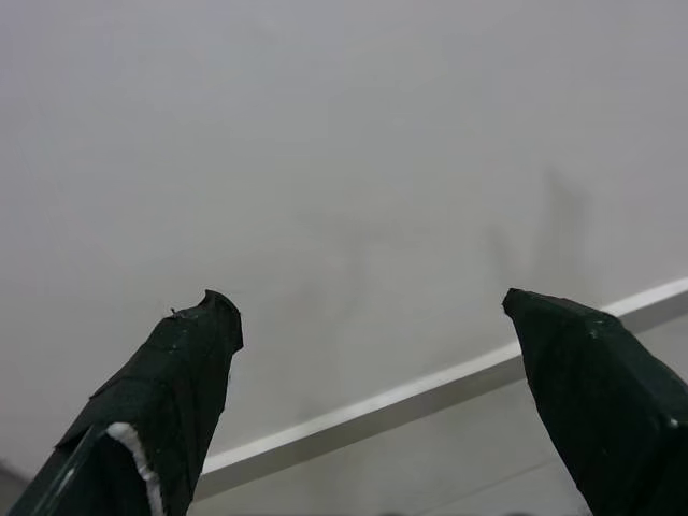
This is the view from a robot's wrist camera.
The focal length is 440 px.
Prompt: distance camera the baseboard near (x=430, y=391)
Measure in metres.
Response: about 0.702 metres

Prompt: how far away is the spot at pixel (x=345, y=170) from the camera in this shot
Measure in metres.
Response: about 0.430 metres

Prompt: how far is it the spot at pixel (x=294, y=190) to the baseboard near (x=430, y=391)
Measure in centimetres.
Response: about 43.1 centimetres

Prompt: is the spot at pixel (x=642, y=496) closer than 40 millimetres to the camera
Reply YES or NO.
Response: NO

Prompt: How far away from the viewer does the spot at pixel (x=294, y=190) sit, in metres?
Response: about 0.433 metres

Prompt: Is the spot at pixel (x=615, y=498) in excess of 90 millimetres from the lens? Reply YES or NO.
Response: NO

